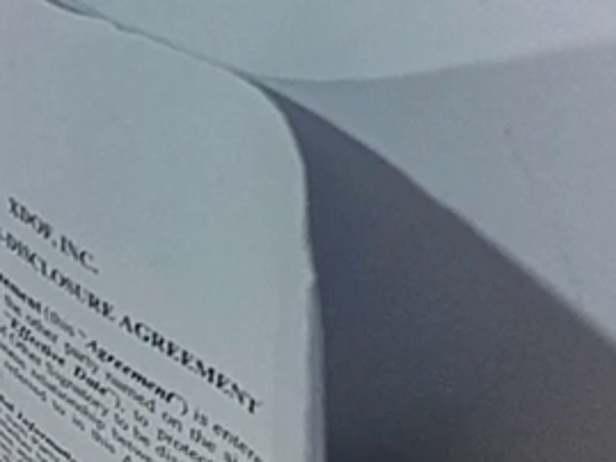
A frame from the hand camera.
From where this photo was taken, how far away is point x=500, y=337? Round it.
about 8 centimeters
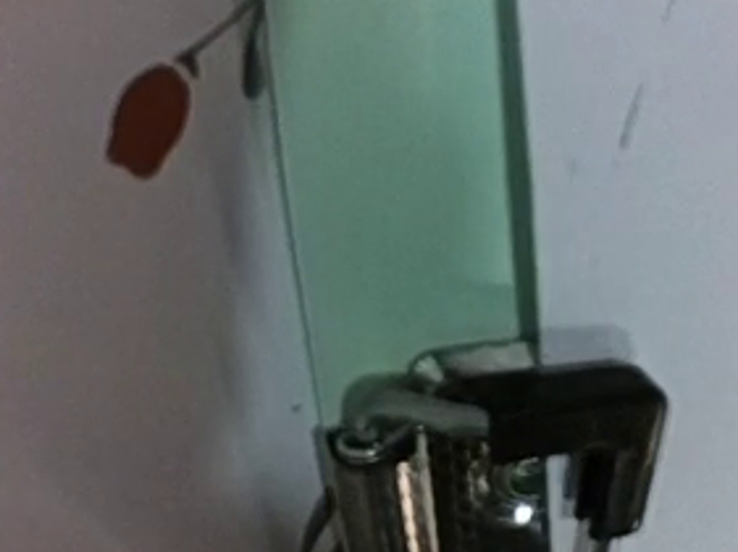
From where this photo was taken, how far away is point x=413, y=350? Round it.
about 8 centimeters
